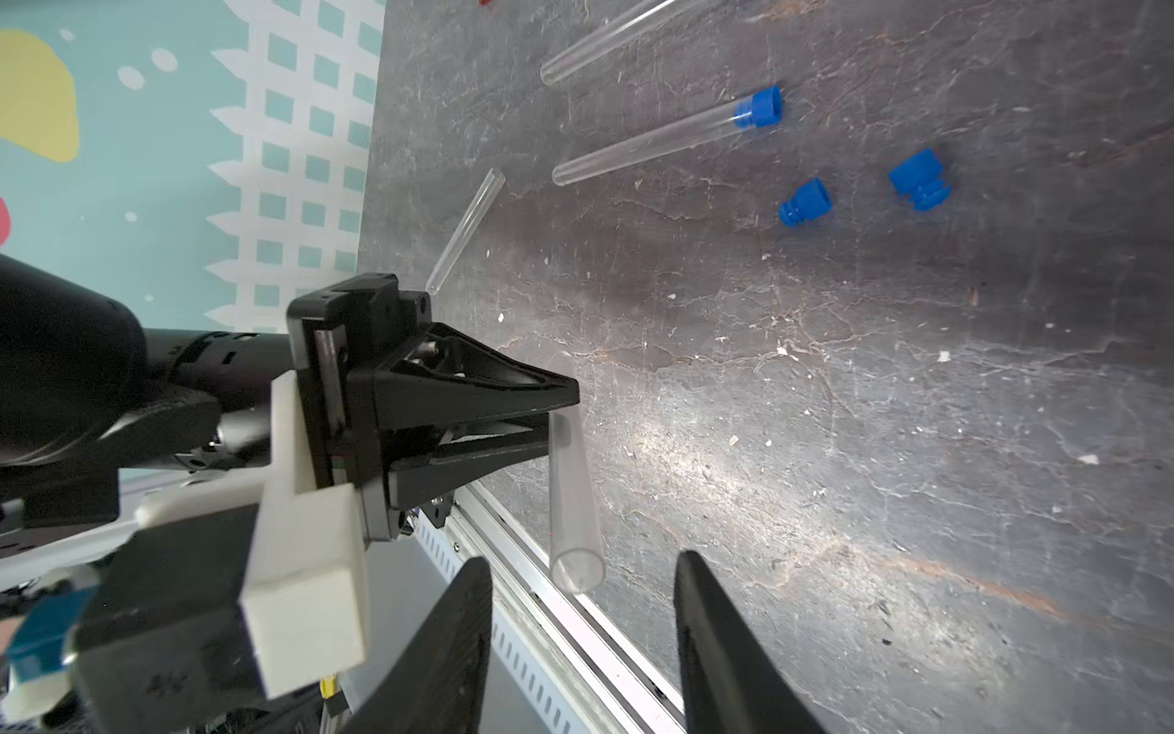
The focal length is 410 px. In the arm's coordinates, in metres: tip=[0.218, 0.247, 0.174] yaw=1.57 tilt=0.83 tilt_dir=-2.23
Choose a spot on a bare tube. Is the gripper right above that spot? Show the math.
Bare tube: at (605, 41)
Where the gripper would land: (784, 460)
Gap right in the image ≈ -0.115 m
Gap up in the image ≈ 0.259 m
Image right, in the arm's axes = (cos(yaw), sin(yaw)) = (cos(1.57), sin(1.57)) = (0.001, 1.000)
Image up, in the arm's axes = (-sin(yaw), cos(yaw)) = (-1.000, 0.001)
Move = gap right * image right + gap up * image up = -0.115 * (0.001, 1.000) + 0.259 * (-1.000, 0.001) = (-0.259, -0.115) m
Target = tip + move = (0.218, 0.247) + (-0.259, -0.115) = (-0.041, 0.132) m
Length of the move = sqrt((-0.259)^2 + (-0.115)^2) = 0.283 m
Lined up (within 0.02 m)? 0.283 >= 0.02, so no
